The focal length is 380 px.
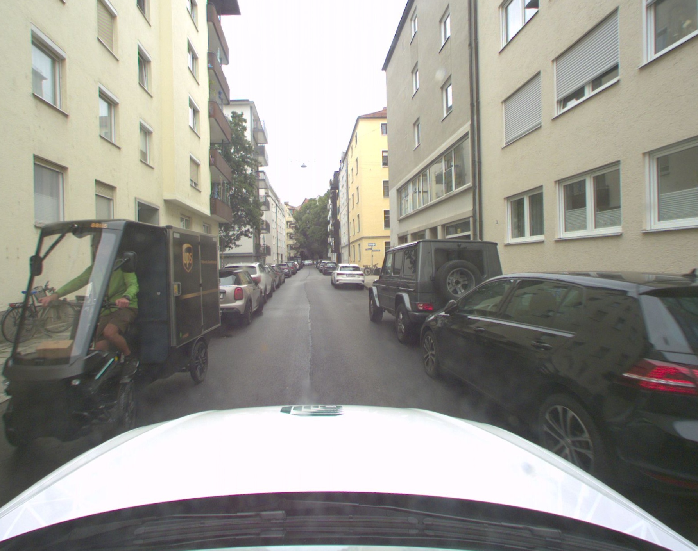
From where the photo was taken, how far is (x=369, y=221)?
40610 mm

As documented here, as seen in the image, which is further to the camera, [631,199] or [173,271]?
[631,199]

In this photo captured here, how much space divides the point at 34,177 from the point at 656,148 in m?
11.8

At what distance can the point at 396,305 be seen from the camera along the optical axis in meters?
8.05

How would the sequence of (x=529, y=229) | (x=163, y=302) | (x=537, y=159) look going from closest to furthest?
1. (x=163, y=302)
2. (x=537, y=159)
3. (x=529, y=229)

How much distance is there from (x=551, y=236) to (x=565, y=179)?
1.30 m

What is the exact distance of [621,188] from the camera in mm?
7412

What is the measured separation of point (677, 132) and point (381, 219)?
114 ft

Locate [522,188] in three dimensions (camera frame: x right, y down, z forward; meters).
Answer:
(4.48, -2.29, 10.53)

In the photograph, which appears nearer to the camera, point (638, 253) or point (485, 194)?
point (638, 253)

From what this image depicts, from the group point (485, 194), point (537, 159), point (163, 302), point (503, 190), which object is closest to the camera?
point (163, 302)

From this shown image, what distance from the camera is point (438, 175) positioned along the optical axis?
21330 millimetres

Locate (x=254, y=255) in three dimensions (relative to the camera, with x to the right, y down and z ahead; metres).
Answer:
(-10.85, -2.15, 41.50)

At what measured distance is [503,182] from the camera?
11.5m

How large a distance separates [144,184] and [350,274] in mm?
12168

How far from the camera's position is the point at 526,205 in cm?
1060

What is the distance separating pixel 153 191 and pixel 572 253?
1355 cm

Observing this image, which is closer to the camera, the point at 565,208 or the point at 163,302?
the point at 163,302

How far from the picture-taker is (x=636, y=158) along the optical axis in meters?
7.12

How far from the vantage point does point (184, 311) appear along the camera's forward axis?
4.37 m

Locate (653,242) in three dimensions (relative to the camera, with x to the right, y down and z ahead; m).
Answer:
(4.97, -0.55, 6.91)

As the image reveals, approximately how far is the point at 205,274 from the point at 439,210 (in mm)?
13399

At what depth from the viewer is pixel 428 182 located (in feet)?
59.3
